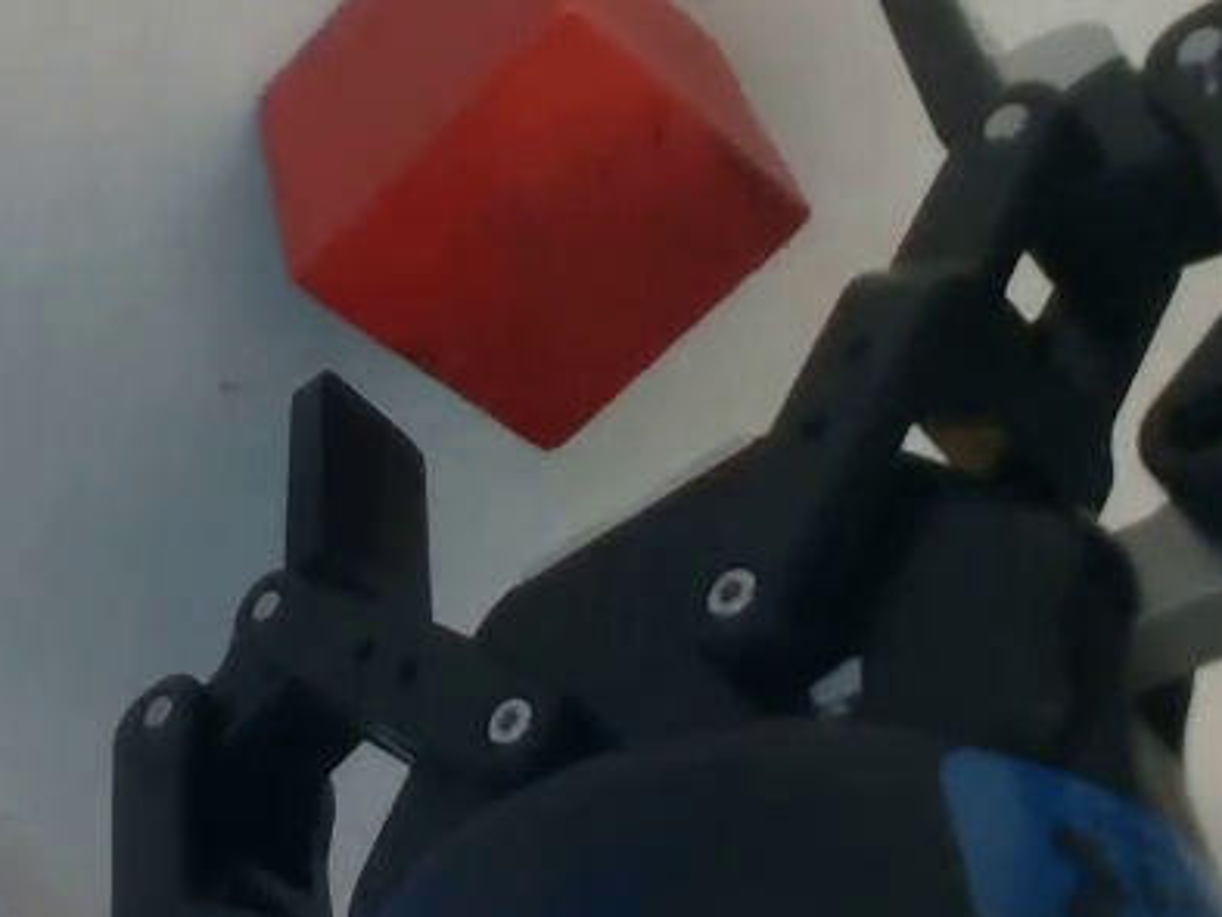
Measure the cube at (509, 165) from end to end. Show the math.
Physical size: about 6.6 cm
Opposite edges: (338, 10), (688, 327)
Apparent size = sqrt((688 - 338)^2 + (327 - 10)^2) = 472 px
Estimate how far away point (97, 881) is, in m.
0.377
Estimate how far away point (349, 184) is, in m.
0.237
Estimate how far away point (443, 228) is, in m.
0.234
